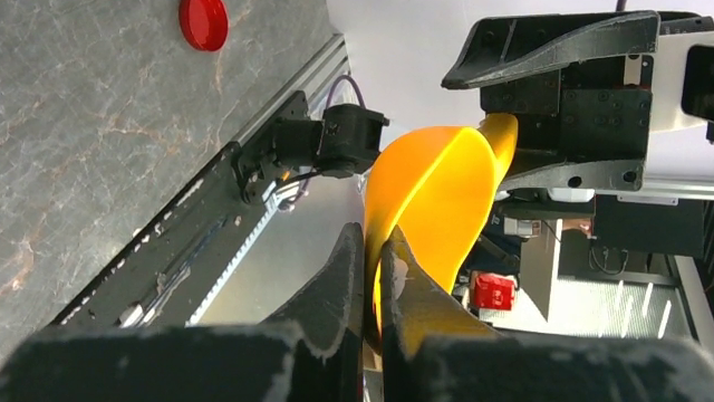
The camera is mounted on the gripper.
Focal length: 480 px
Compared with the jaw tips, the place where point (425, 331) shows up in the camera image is lower.
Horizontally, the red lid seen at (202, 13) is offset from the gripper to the left.
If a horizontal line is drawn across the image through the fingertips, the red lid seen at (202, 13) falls above it.
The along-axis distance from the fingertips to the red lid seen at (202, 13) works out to 35.5 cm.
